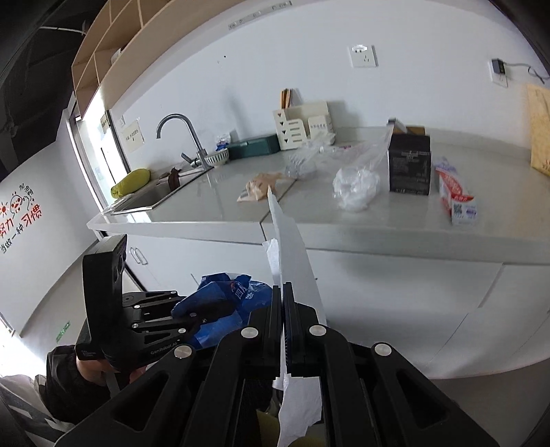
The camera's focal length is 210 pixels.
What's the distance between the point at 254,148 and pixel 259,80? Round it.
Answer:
31 cm
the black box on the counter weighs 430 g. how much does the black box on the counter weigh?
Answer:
it weighs 430 g.
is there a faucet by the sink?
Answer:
yes, there is
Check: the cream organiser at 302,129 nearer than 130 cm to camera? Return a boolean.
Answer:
true
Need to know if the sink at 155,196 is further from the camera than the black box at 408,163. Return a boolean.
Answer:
true
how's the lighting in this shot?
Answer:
it's bright overall, with the wall and cabinets looking quite washed out.
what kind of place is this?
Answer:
it looks like a kitchen area with a long pale counter and white cabinets below.
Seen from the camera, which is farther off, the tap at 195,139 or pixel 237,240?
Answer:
the tap at 195,139
